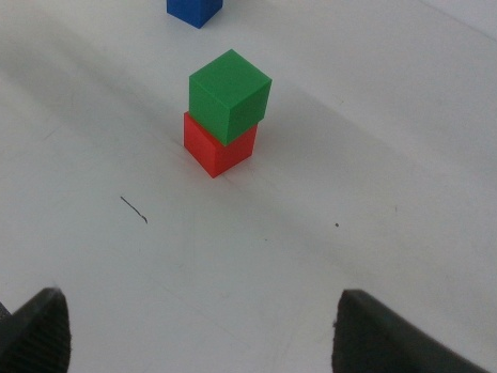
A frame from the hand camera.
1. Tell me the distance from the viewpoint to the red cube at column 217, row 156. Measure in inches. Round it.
18 in.
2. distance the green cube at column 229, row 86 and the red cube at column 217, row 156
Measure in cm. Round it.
7 cm.
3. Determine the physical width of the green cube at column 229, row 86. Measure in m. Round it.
0.07 m.
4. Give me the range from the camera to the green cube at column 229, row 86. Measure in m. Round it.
0.40 m.
